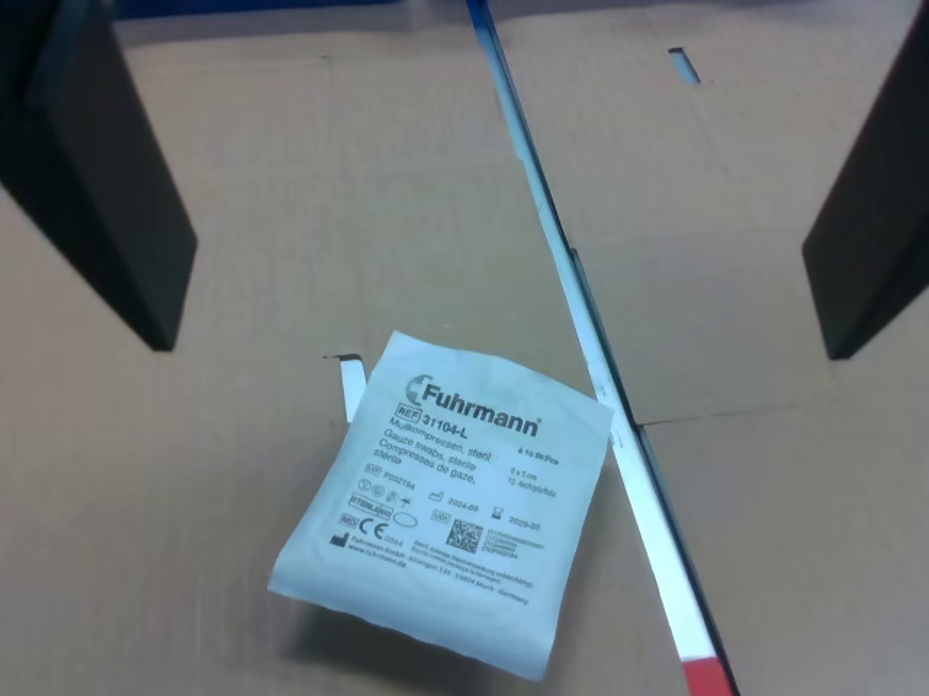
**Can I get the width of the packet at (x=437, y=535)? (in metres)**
0.07 metres.

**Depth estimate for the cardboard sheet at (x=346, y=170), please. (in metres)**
0.37 metres.

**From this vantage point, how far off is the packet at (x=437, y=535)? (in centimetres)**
24 centimetres.

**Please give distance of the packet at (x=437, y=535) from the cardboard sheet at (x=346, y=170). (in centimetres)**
18 centimetres.

